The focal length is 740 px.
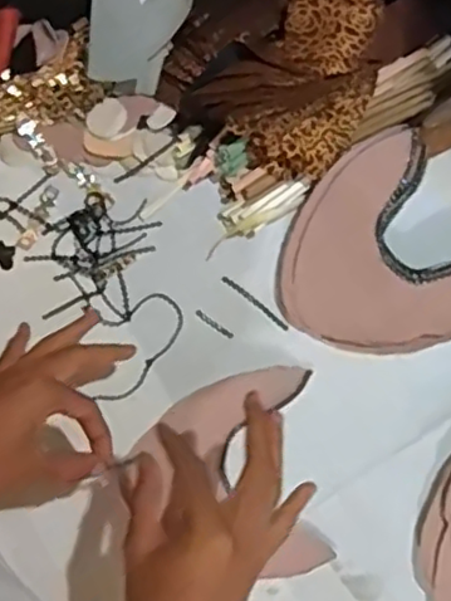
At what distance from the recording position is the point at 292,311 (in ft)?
2.120

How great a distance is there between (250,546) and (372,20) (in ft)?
1.403

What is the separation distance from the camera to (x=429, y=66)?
665mm

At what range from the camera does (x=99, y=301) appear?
2.086 feet

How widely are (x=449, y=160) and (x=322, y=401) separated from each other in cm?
24.8

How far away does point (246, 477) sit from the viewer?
0.465 metres

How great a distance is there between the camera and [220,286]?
650 mm

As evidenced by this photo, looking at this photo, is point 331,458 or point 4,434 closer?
point 4,434

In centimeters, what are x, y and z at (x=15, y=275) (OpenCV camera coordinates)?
(-18.3, -2.1, 63.7)

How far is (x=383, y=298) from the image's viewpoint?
637 millimetres

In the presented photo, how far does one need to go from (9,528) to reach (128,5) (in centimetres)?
45.0

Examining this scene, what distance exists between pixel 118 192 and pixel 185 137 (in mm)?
77

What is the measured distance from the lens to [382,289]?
25.08 inches

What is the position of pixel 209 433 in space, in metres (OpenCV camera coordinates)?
(-0.014, 0.110, 0.623)

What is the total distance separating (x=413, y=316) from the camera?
635 mm

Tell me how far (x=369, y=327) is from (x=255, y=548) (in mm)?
241

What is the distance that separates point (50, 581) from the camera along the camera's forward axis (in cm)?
58.4

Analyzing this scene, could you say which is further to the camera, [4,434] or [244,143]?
[244,143]

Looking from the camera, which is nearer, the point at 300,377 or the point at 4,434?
the point at 4,434

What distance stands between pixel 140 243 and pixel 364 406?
23.8 cm

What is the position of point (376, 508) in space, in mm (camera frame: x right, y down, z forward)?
(123, 170, 627)
